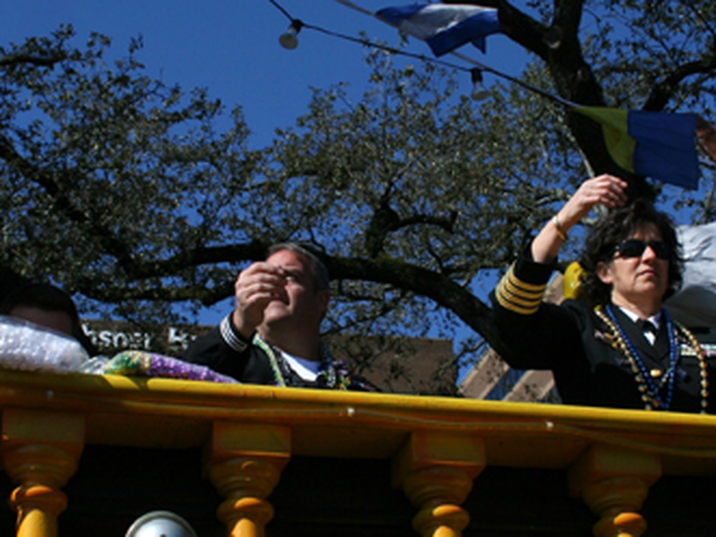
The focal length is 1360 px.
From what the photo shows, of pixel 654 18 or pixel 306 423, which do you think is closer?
pixel 306 423

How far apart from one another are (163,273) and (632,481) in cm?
663

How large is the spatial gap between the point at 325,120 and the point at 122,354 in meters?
9.22

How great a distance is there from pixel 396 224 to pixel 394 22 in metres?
4.89

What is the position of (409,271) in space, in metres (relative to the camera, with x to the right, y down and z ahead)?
(0.32, 0.02, 8.28)

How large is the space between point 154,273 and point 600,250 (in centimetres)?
562

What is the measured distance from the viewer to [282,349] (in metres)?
3.22

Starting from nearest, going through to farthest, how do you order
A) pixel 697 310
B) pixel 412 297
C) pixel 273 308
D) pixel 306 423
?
1. pixel 306 423
2. pixel 273 308
3. pixel 697 310
4. pixel 412 297

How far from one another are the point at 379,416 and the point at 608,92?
852cm

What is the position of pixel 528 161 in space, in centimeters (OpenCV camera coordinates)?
(139, -87, 1101)

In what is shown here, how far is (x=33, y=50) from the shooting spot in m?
9.82

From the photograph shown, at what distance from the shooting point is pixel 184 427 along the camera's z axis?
2274 millimetres

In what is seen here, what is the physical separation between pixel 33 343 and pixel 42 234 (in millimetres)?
7057

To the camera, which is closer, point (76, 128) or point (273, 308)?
point (273, 308)

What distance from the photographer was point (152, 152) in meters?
9.70

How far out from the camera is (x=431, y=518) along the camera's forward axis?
2.35 m

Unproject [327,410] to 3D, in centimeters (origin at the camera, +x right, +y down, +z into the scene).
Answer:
(-5, 24, 229)

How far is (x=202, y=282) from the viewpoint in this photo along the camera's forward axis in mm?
9208

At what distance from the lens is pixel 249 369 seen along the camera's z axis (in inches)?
122

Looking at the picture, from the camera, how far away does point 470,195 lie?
419 inches

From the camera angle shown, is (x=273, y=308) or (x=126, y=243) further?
(x=126, y=243)

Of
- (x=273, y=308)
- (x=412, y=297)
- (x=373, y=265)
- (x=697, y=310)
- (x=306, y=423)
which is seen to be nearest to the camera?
(x=306, y=423)

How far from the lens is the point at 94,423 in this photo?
2225 mm
